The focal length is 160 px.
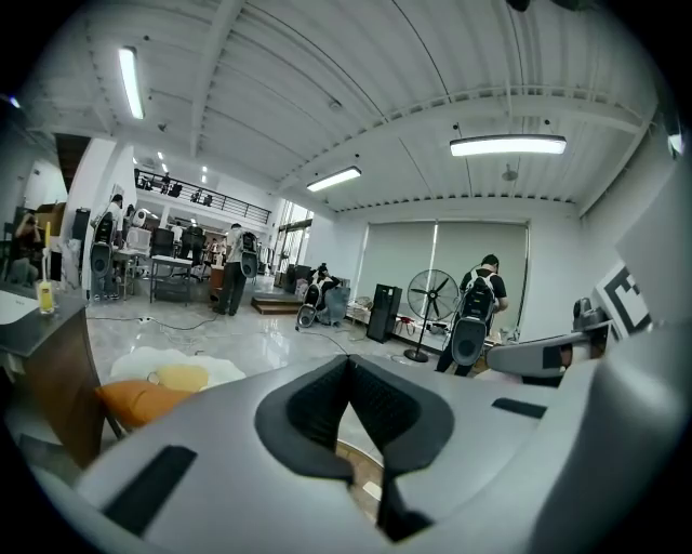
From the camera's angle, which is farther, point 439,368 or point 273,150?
point 273,150

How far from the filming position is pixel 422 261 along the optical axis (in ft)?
10.205

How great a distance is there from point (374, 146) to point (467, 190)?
68.27 inches

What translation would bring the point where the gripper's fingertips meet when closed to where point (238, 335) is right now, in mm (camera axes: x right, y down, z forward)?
(-1405, 733, 1755)

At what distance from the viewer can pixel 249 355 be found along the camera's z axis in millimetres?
1536

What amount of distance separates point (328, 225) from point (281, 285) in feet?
7.726

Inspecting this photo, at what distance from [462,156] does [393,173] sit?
1.081 metres

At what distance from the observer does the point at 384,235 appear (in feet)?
12.277

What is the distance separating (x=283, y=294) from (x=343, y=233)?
7.484 ft

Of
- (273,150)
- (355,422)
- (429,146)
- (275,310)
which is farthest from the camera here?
(275,310)

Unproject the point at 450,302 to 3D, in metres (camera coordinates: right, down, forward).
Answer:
(1.517, 0.372, 2.085)

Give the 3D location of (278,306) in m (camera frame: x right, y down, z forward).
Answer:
(-1.431, 0.658, 3.369)

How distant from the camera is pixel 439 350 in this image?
2.450 m

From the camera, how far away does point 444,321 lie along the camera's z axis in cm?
256.1

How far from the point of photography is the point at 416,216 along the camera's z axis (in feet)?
9.962

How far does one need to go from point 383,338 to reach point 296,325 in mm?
1525

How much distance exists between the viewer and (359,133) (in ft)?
5.388

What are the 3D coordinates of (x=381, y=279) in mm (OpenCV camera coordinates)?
(845, 74, 3693)

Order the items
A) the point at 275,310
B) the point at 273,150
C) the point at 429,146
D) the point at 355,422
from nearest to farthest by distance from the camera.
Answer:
the point at 355,422
the point at 429,146
the point at 273,150
the point at 275,310

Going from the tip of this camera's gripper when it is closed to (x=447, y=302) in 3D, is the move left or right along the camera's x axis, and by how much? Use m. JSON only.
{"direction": "right", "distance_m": 1.472}

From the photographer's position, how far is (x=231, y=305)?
8.084 ft

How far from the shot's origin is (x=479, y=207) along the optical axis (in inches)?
87.14

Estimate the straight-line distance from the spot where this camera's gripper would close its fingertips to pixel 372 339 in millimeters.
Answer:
2997

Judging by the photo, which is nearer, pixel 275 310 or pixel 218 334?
pixel 218 334

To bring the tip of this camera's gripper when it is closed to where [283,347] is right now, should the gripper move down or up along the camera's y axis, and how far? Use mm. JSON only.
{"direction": "down", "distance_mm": 863}

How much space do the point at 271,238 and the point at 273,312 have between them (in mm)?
4434

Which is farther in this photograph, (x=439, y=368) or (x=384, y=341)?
(x=384, y=341)
